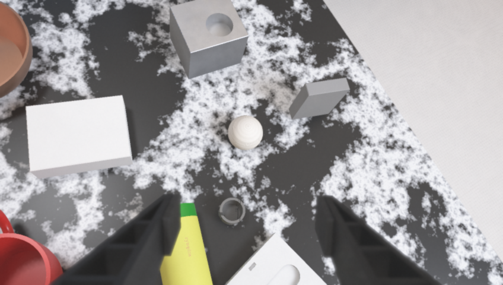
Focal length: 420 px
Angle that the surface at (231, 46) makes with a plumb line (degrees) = 0 deg
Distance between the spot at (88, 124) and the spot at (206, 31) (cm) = 17.8 centimetres
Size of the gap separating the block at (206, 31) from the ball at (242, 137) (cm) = 8.1 centimetres
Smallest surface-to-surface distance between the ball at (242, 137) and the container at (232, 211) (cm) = 6.3 centimetres
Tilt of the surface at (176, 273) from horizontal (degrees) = 23 deg
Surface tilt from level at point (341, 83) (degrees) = 0 deg
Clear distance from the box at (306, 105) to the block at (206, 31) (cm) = 9.3 centimetres
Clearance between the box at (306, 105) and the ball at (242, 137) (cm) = 5.2 centimetres
